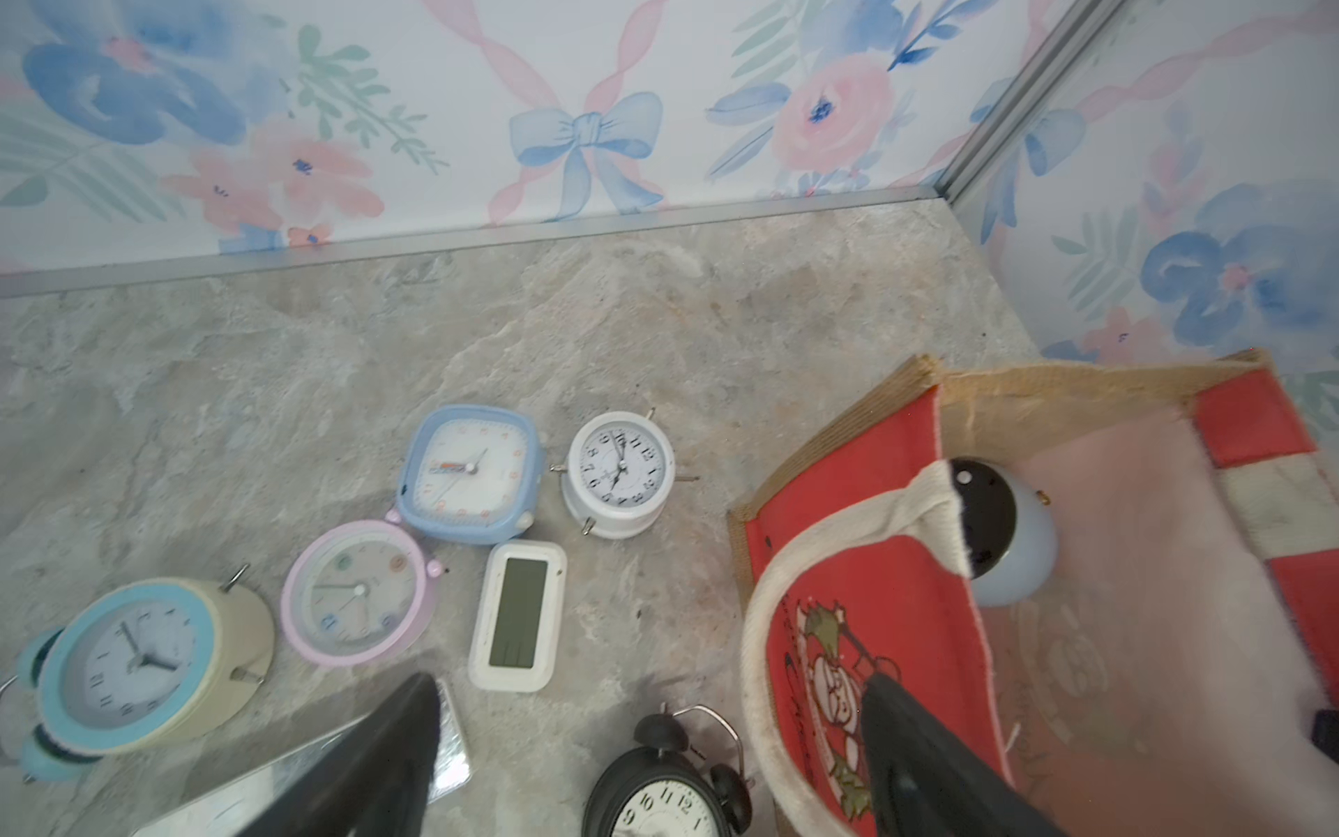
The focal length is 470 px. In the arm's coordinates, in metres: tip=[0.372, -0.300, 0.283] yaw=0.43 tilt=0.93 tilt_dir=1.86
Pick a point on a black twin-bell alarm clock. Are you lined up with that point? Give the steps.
Black twin-bell alarm clock: at (663, 792)
Where the gripper would land if it went straight down: (592, 675)
Error right in the image ≈ 0.045 m
Error up in the image ≈ -0.059 m
Image right, in the arm's axes = (cos(yaw), sin(yaw)) = (cos(0.43), sin(0.43)) = (0.909, 0.417)
Image up, in the arm's axes = (-sin(yaw), cos(yaw)) = (-0.417, 0.909)
Move = error right × image right + error up × image up = 0.045 × (0.909, 0.417) + (-0.059) × (-0.417, 0.909) = (0.066, -0.035) m
Target = tip + move = (0.372, -0.300) + (0.066, -0.035) = (0.438, -0.335) m
Distance to move = √(0.066² + (-0.035)²) = 0.075 m
Lined up (within 0.02 m)? 0.075 ≥ 0.02, so no
